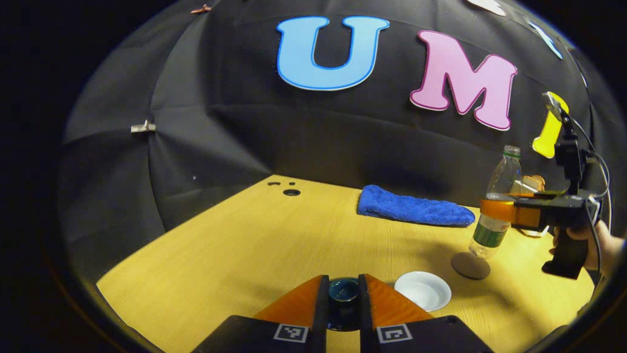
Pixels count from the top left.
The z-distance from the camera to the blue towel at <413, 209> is 47 centimeters.
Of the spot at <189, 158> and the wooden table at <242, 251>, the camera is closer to the wooden table at <242, 251>.
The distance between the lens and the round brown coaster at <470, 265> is 24 centimeters.
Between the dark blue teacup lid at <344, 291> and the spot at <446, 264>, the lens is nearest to the dark blue teacup lid at <344, 291>.
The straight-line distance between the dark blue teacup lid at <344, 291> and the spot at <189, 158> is 74 centimeters.
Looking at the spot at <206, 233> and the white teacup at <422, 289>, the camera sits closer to the white teacup at <422, 289>.
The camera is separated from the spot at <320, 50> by 45 centimeters.
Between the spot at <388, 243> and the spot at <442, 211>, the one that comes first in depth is the spot at <388, 243>.
